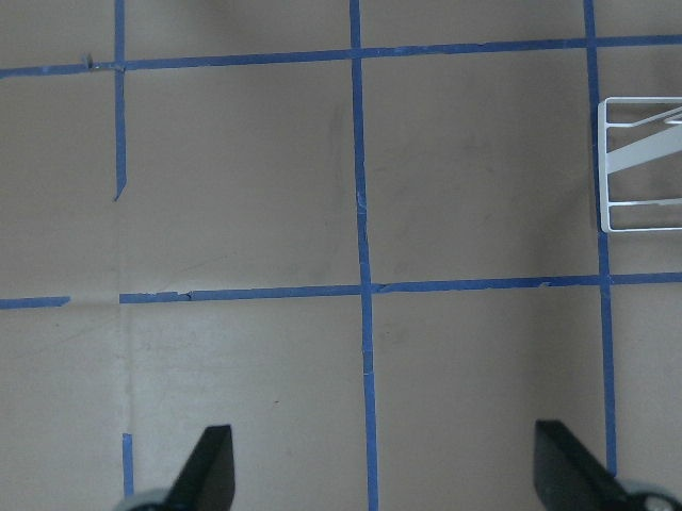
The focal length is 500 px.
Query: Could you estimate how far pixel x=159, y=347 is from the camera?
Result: 501 millimeters
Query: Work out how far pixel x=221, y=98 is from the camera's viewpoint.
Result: 504 millimeters
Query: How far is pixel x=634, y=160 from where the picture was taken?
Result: 437 millimeters
